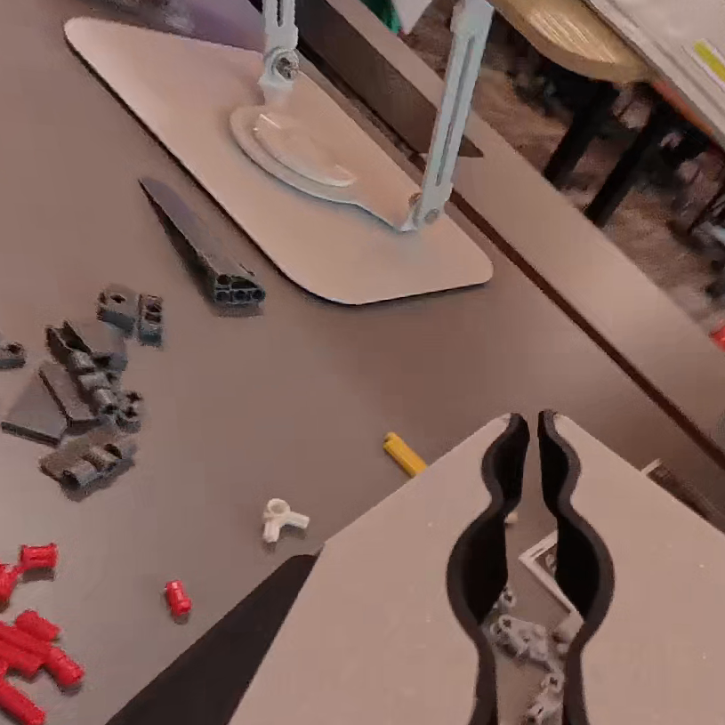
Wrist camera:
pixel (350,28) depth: 705 mm.
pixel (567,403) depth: 408 mm.
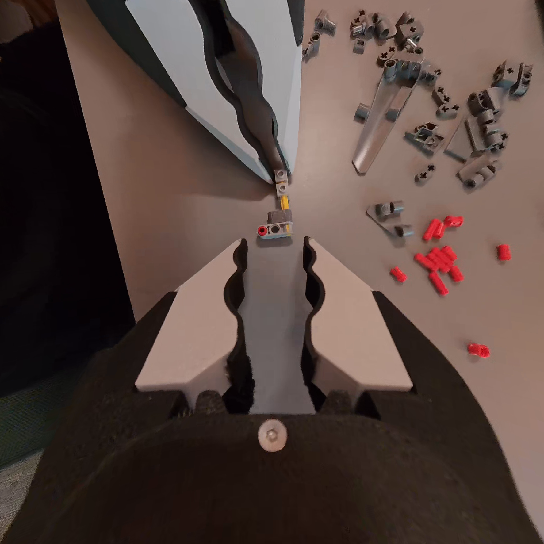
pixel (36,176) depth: 206 mm.
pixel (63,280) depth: 225 mm.
